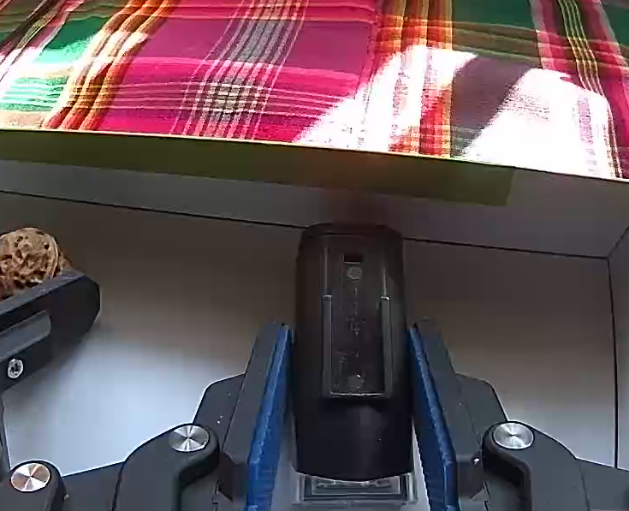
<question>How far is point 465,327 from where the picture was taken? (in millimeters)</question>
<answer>Roughly 130 millimeters.</answer>
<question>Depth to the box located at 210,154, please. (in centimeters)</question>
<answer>I'd say 13 centimeters.</answer>
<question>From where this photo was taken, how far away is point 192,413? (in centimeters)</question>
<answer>13 centimeters or so.</answer>
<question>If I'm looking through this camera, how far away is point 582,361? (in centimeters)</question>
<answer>Close to 12 centimeters.</answer>
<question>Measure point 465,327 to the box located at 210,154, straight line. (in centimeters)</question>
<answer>They're about 8 centimeters apart.</answer>
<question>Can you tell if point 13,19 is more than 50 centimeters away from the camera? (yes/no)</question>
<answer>no</answer>
